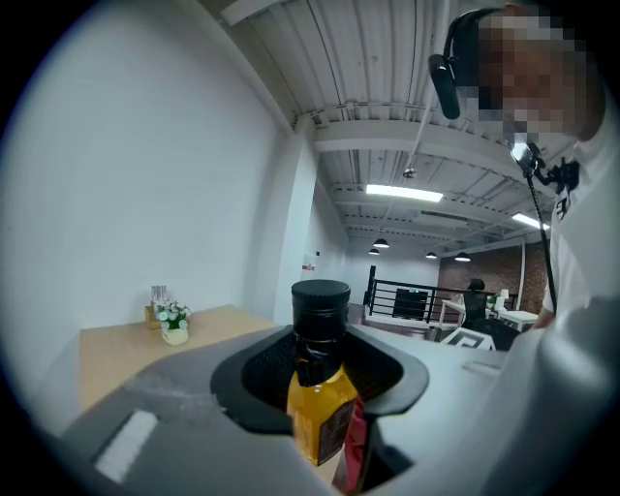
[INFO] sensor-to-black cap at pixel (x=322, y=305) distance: 0.08 metres
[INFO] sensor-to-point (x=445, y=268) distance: 4.33 metres
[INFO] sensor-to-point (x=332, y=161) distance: 2.38 metres
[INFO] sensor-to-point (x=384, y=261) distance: 4.90 metres
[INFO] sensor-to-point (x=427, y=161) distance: 1.72 metres
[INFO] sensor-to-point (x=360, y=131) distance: 1.40 metres
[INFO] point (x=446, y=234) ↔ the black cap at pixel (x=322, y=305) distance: 5.75 metres
